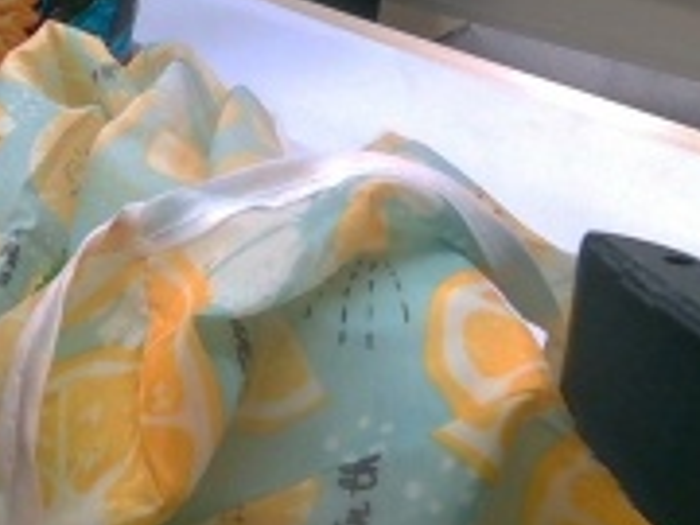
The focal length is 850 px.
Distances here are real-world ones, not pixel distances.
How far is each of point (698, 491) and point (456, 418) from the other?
2.6 cm

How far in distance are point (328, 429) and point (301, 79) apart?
0.495 m

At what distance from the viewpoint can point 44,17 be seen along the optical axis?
48.3cm

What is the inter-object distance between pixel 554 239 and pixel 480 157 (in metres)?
0.083

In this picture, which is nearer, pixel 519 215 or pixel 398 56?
pixel 519 215

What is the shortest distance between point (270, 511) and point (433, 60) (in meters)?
0.532

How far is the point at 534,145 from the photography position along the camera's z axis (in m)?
0.506

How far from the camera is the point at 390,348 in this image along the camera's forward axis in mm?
112

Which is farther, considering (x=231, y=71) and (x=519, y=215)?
(x=231, y=71)

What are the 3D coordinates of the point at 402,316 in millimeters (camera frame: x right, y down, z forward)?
(6, 7, 114)

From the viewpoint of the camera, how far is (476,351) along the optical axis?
109 mm

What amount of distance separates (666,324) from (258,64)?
21.34 inches

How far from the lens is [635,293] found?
9.3 cm

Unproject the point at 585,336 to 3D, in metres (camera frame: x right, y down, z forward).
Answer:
(0.026, 0.008, 0.102)

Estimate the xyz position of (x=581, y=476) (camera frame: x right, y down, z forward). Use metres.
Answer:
(0.026, 0.025, 0.106)

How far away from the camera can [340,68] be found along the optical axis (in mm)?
597

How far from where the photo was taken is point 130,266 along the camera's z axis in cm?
11.3

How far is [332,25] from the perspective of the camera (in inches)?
26.02

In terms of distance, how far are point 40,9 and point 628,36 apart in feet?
4.375

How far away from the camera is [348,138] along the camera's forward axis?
51.4 centimetres
